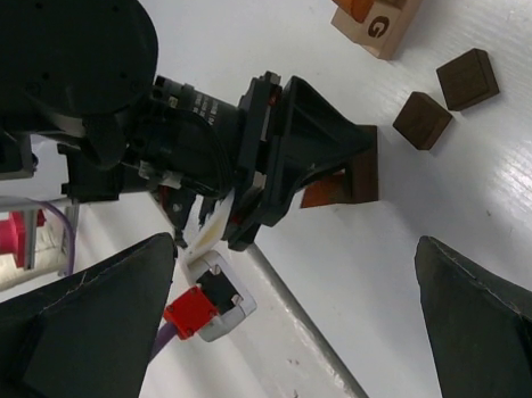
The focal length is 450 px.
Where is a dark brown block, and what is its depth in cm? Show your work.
Pixel: (466, 79)
Opposite edges: (442, 87), (492, 70)
Apparent size = √((492 - 442)² + (87 - 70)²) = 53 px
True size ≈ 3.2 cm
Depth = focal length × true size / apparent size = 450 × 3.2 / 53 = 27.2 cm
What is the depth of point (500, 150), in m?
0.277
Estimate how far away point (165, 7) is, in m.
0.607
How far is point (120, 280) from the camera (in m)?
0.108
